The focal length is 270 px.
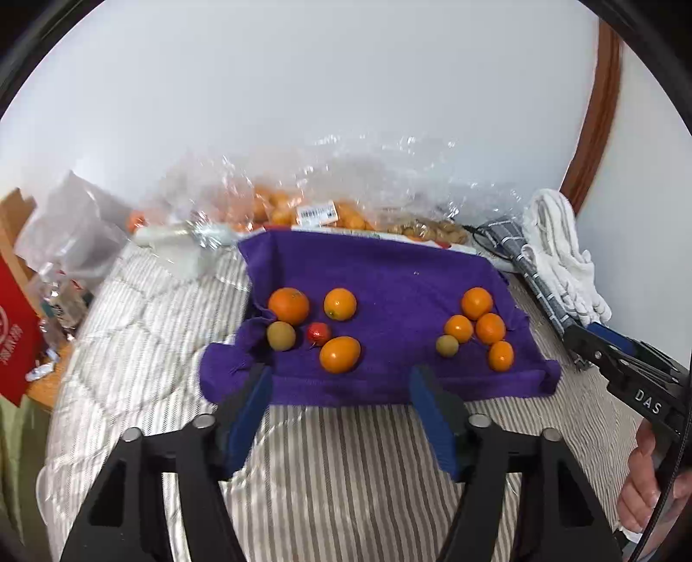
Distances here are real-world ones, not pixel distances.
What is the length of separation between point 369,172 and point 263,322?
29.8 centimetres

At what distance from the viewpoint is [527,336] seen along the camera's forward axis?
27.2 centimetres

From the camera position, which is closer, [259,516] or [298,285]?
[259,516]

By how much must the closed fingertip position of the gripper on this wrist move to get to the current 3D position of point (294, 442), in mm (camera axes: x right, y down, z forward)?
(-38, 81, 61)

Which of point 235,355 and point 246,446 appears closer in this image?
point 246,446

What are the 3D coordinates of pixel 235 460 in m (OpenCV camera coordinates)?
(-0.031, 0.047, 0.063)

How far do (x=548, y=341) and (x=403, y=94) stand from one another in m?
0.47

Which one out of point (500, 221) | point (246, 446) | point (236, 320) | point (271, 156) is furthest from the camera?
point (500, 221)

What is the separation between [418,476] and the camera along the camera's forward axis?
0.600 ft

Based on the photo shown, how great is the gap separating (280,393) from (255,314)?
0.08 metres

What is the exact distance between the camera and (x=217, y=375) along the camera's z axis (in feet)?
0.60

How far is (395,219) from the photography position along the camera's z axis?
40.1 cm

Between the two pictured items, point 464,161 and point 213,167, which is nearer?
point 213,167

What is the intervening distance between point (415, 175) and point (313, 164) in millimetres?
164

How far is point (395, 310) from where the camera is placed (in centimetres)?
30.4

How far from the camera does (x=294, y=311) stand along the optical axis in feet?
0.82

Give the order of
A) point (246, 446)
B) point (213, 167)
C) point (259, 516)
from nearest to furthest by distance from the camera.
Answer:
1. point (246, 446)
2. point (259, 516)
3. point (213, 167)

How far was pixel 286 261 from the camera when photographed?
0.32 meters

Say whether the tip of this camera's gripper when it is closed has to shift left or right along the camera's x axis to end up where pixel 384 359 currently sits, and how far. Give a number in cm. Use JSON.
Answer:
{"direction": "right", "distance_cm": 4.2}

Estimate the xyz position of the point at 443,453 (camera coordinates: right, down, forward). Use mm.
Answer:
(31, 46, 67)

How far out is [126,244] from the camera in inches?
12.45

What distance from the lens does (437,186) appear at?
387 mm

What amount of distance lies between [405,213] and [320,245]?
0.16 metres

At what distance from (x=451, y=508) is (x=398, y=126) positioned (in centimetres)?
53.0

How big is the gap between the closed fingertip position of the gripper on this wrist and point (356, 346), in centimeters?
10.6

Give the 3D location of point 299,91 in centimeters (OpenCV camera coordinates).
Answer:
(-6.7, -33.2, 32.4)

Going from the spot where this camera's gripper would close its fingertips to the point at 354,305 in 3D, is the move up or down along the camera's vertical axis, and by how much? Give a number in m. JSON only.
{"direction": "up", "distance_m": 0.029}
